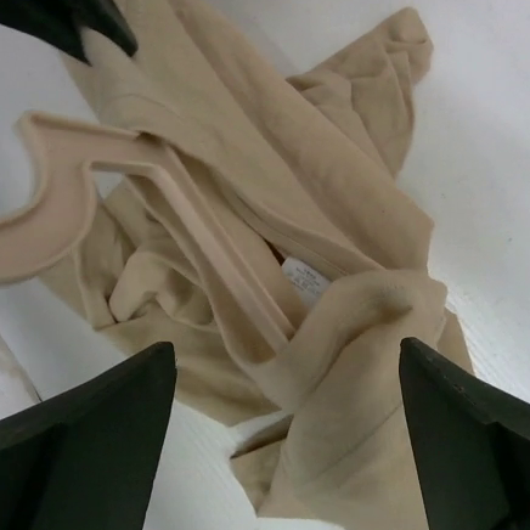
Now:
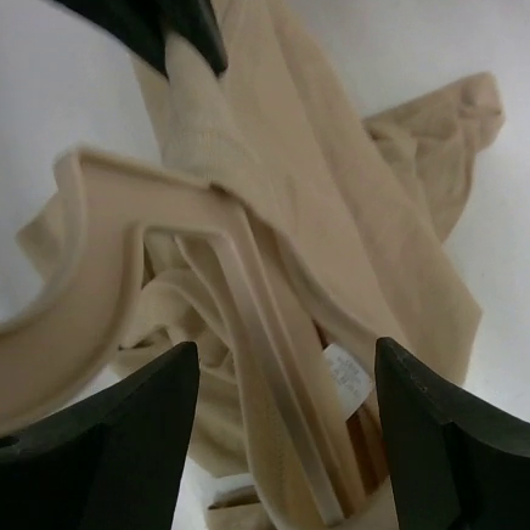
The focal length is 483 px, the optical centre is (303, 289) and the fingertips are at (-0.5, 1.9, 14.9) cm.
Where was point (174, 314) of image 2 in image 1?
[159, 279]
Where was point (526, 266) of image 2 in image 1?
[482, 179]
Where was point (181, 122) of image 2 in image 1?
[107, 92]
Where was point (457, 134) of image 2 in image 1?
[388, 68]
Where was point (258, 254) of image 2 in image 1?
[193, 183]
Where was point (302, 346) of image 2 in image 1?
[258, 262]
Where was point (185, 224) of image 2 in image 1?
[122, 160]
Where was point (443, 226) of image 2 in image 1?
[393, 157]
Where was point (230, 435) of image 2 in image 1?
[234, 385]
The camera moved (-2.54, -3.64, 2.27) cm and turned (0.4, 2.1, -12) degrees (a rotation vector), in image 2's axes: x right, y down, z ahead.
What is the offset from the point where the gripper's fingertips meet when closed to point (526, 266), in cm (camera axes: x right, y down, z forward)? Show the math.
Match in image 1: (482, 179)
Lens distortion: small
Without the rotation = (482, 179) rotated by (-0.4, -2.1, 12) degrees = (480, 221)
Parallax in x = 480 - 526 = -46 px
Pixels from centre = 480 - 303 = 177 px
Depth = (focal length * move right - pixels from centre * move ahead) / parallax = (483 * (-2.54) - 177 * 2.27) / (-46) = (-1226.82 - 401.79) / (-46) = -1628.61 / (-46) = 35.4 cm
Right of the camera ≈ 16.5 cm
Down from the camera ≈ -1.6 cm
Offset = (right, down, depth) - fingertips = (16.5, -1.6, 35.4) - (-0.5, 1.9, 14.9) = (17.0, -3.5, 20.5) cm
Between the fingers? no
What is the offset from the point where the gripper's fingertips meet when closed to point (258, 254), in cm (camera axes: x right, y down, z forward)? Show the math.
Match in image 1: (193, 183)
Lens distortion: small
Without the rotation = (193, 183) rotated by (-0.4, -2.1, 12) degrees = (199, 163)
Parallax in y = 163 - 254 = -91 px
Pixels from centre = 163 - 289 = -126 px
Depth = (focal length * move down - pixels from centre * move ahead) / parallax = (483 * (-3.64) - (-126) * 2.27) / (-91) = (-1758.12 - (-286.02)) / (-91) = -1472.1 / (-91) = 16.2 cm
Right of the camera = (x - centre x) * depth / focal length = (258 - 303) * 16.2 / 483 = -1.5 cm
Down from the camera = (y - centre y) * depth / focal length = (254 - 289) * 16.2 / 483 = -1.2 cm
Offset = (right, down, depth) - fingertips = (-1.5, -1.2, 16.2) - (-0.5, 1.9, 14.9) = (-1.0, -3.1, 1.3) cm
Between the fingers? no
